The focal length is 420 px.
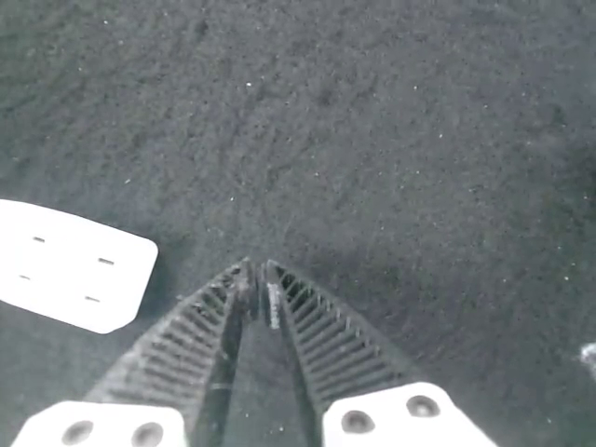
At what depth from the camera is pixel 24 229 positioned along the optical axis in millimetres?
133

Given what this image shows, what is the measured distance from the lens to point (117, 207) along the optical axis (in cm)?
14.5

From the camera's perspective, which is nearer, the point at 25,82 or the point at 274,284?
the point at 274,284

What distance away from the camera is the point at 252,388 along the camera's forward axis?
0.467 feet

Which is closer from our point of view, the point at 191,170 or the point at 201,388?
the point at 201,388

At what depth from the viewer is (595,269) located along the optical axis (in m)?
0.15

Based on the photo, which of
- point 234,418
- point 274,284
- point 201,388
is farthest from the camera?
point 234,418

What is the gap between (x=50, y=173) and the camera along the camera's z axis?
146 mm

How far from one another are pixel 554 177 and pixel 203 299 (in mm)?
126

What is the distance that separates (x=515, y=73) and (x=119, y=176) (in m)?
0.14

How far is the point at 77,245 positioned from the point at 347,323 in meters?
0.09

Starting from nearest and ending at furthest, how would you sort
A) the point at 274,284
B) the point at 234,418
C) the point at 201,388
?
1. the point at 201,388
2. the point at 274,284
3. the point at 234,418

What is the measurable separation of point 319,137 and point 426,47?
5.0 cm

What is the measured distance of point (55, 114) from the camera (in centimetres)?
14.7

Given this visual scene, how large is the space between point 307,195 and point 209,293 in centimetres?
5.3

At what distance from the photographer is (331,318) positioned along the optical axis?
102 millimetres

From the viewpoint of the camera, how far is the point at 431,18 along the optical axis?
0.15 metres

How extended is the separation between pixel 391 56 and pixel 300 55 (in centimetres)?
3.2

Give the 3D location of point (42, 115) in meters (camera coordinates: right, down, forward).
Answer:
(-0.086, -0.035, 0.147)

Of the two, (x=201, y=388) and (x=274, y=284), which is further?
(x=274, y=284)

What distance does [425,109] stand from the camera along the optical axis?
15.0 cm

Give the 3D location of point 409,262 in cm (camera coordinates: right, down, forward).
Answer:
(4.0, 1.6, 14.6)

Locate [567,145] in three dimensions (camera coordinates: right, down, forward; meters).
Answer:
(0.097, -0.025, 0.150)
